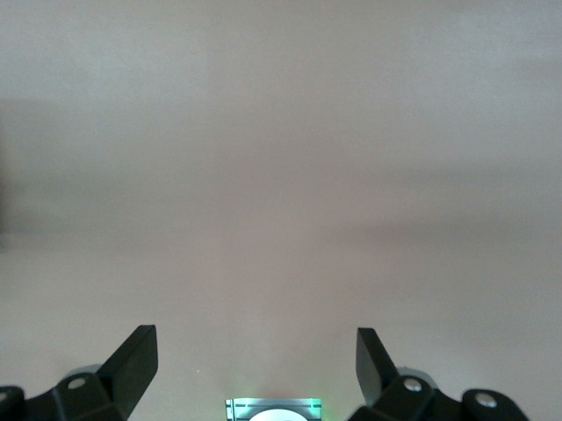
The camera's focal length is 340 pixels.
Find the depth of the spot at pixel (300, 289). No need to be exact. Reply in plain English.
Approximately 605 mm.
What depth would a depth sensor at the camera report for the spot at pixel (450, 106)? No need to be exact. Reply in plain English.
Depth: 505 mm.
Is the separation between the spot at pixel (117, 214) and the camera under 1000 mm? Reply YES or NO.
YES.
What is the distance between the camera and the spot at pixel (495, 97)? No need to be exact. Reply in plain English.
500 mm, roughly.
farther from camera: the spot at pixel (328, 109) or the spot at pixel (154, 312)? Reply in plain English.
Probably the spot at pixel (154, 312).
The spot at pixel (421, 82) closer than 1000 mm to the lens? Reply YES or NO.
YES.
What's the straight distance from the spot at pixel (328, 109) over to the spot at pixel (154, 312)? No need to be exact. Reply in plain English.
I get 472 mm.
